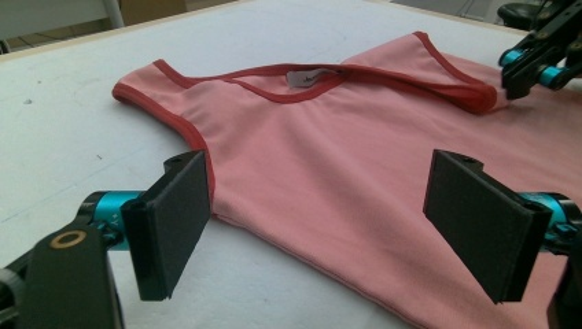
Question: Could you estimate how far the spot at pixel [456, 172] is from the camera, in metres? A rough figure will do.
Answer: I'd say 0.09 m.

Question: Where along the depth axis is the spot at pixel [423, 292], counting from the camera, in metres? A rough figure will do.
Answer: The spot at pixel [423, 292] sits about 0.12 m away.

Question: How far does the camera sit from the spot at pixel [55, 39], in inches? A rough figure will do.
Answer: That's 62 in.

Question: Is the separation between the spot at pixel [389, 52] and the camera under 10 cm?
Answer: no

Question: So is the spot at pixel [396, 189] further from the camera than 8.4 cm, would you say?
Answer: yes

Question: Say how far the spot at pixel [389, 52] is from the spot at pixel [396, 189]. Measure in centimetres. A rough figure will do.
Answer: Roughly 18 cm.

